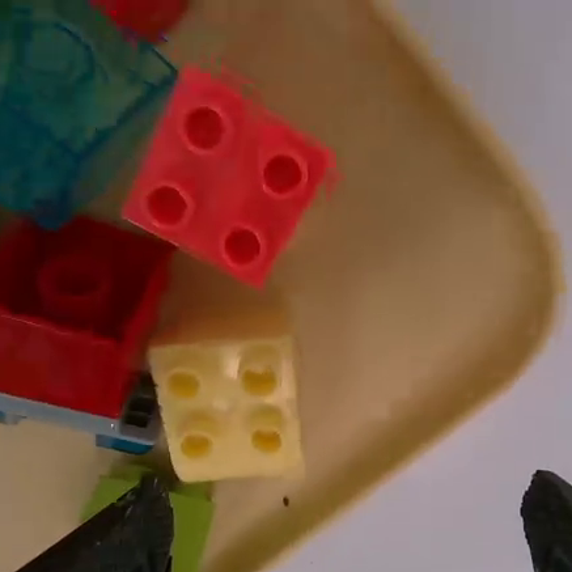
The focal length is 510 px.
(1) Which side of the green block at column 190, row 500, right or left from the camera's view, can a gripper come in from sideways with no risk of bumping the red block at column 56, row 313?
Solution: right
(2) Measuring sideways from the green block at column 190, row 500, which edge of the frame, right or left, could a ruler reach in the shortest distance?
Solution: left
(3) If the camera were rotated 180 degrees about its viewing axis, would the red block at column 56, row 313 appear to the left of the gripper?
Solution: no
